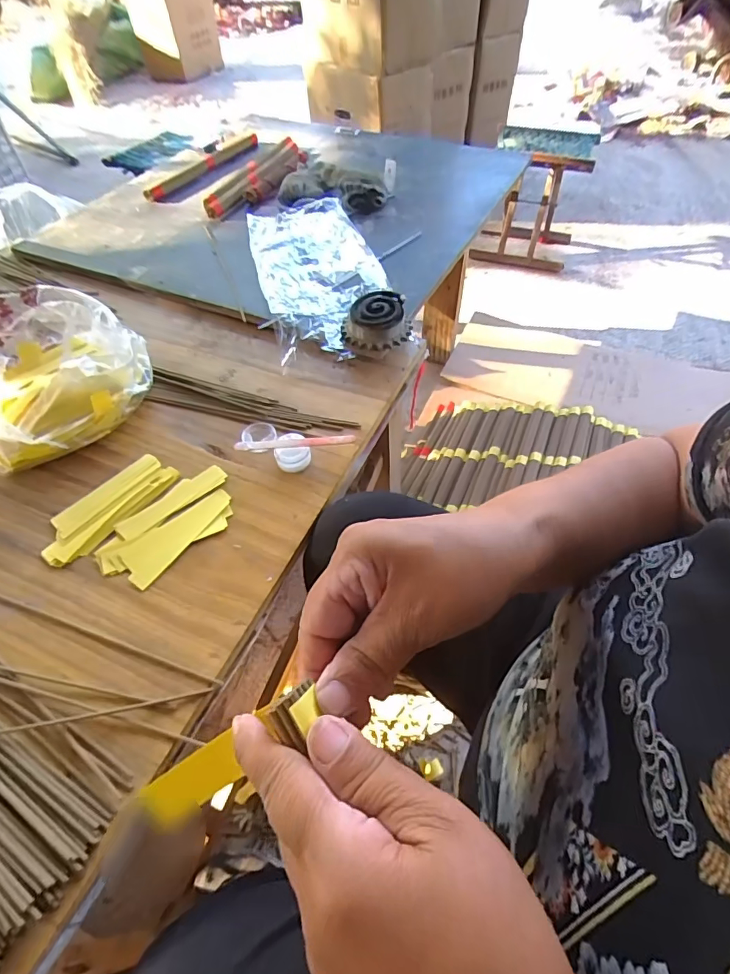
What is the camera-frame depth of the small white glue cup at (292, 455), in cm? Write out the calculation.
Edge pixels: (292, 432), (292, 473)
Physical size across the view: about 4.4 cm
Size in the image = 473 - 432 = 41 px
Focal length: about 460 px
Depth = focal length * physical size / size in the image = 460 * 4.4 / 41 = 49.4 cm
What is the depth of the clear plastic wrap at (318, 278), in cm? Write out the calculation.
Edge pixels: (302, 203), (346, 358)
Physical size across the view: about 23.3 cm
Size in the image = sqrt((346 - 302)^2 + (358 - 203)^2) = 161 px
Depth = focal length * physical size / size in the image = 460 * 23.3 / 161 = 66.6 cm
